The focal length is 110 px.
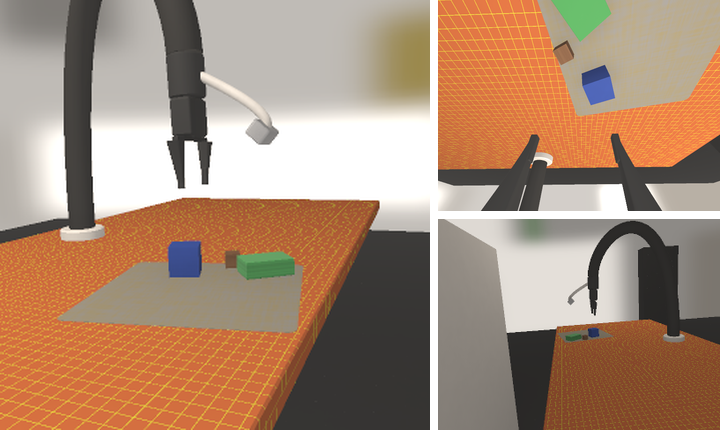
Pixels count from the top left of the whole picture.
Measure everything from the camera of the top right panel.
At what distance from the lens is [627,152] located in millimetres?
409

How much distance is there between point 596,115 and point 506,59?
21.5cm

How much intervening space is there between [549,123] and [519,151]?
22.0cm

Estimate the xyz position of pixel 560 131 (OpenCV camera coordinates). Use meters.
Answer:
(-0.054, 0.076, 0.317)

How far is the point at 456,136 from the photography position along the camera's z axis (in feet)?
1.094

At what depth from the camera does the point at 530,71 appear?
0.638 feet

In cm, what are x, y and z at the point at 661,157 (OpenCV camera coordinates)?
(33.4, 21.1, 43.9)

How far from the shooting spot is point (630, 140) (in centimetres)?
35.2

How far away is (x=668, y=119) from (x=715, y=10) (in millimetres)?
220

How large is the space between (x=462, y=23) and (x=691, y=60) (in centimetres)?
35.3

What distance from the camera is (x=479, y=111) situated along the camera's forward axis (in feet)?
0.857

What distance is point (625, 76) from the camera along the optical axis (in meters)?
0.201

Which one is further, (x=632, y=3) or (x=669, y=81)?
(x=669, y=81)

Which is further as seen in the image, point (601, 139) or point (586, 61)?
point (601, 139)

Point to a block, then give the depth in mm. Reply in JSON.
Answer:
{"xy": [563, 52], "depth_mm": 153}

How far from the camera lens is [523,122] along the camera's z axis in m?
0.291

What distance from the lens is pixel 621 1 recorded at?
0.440 ft
